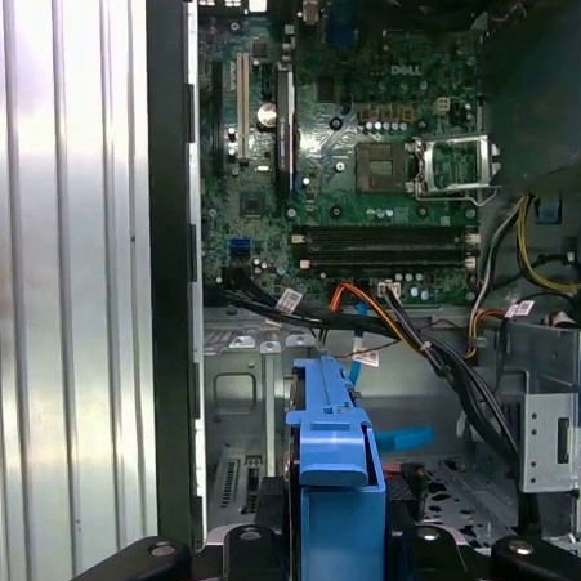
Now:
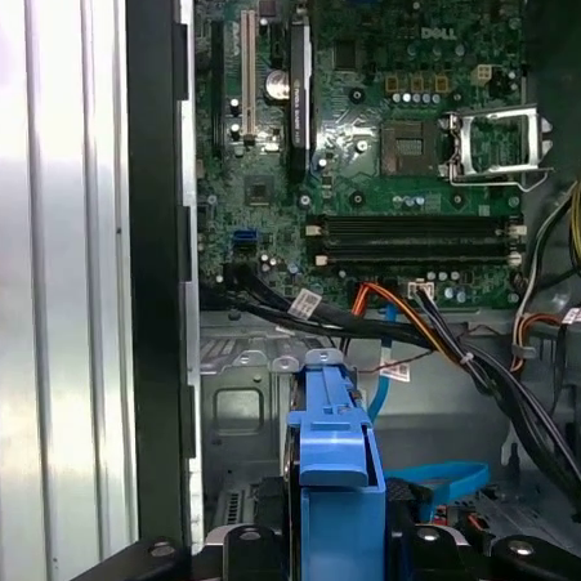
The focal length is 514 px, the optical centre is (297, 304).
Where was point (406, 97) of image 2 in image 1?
[377, 125]
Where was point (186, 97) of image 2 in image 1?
[192, 141]
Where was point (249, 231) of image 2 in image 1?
[244, 239]
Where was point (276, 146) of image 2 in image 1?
[266, 167]
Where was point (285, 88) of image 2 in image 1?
[274, 118]
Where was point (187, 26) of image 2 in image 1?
[193, 86]
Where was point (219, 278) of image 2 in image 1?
[218, 279]
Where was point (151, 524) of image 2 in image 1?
[166, 470]
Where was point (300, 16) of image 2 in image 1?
[285, 62]
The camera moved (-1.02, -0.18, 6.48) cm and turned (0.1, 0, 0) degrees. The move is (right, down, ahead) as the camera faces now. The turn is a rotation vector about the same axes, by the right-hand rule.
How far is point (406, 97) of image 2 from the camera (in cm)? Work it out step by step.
Same point in image 1: (377, 125)
Lens distortion: small
Corrected for the turn = (377, 125) rotated by (-0.1, 0, 0) degrees = (377, 126)
Parallax in x = 377 - 406 = -29 px
Pixels from centre = 377 - 297 = 80 px
Depth = (focal length * move right - pixels from centre * move ahead) / parallax = (514 * (-1.02) - 80 * 6.48) / (-29) = (-524.28 - 518.4) / (-29) = -1042.68 / (-29) = 36.0 cm
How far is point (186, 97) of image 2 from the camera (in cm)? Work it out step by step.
Same point in image 1: (192, 141)
Lens distortion: small
Corrected for the turn = (192, 141) rotated by (-0.1, 0, 0) degrees = (192, 142)
Parallax in y = 142 - 97 = 45 px
Pixels from centre = 142 - 304 = -162 px
Depth = (focal length * move down - pixels from centre * move ahead) / parallax = (514 * (-0.18) - (-162) * 6.48) / 45 = (-92.52 - (-1049.76)) / 45 = 957.24 / 45 = 21.3 cm
